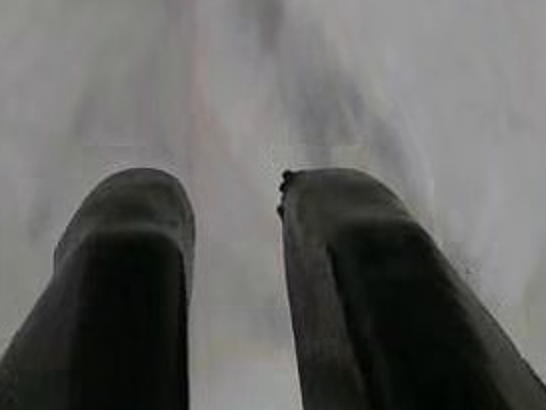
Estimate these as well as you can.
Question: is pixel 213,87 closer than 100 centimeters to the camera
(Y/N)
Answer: Y.

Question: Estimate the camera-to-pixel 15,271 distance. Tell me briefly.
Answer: Around 65.6 centimeters.

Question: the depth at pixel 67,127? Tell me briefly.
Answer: I'd estimate 65.3 centimeters.

